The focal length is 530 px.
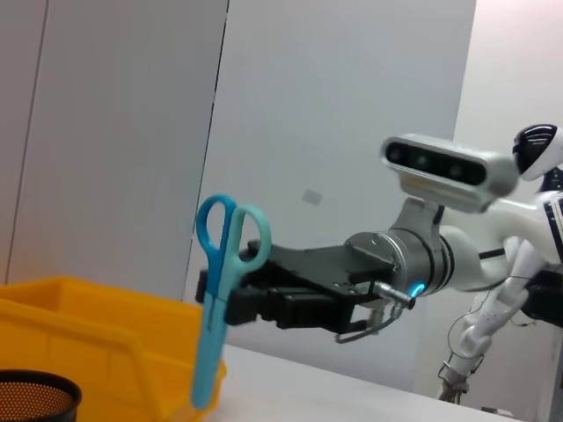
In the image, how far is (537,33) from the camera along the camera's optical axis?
2.40 meters

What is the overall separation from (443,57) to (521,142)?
1437 mm

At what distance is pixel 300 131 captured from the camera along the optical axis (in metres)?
0.89

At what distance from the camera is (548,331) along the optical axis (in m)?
2.44

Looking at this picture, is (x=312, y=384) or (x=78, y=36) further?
(x=312, y=384)

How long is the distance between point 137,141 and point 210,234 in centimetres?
25.1

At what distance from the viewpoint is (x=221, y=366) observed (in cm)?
55.8

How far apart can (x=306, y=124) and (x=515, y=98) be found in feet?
6.12

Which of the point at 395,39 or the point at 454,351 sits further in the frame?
the point at 454,351

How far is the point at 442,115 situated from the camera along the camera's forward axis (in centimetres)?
83.3

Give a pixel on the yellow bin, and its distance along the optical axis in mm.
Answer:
(98, 338), 452 mm

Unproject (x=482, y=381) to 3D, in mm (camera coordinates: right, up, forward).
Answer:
(959, -784, 2515)

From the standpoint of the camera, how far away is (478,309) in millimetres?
2011

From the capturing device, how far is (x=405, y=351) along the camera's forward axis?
0.83 m

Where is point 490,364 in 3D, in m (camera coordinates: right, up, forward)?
(0.994, -0.700, 2.509)

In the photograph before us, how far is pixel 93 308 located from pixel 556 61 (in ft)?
7.93

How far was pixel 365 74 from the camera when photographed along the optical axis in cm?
86.4

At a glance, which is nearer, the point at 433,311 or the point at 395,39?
the point at 395,39
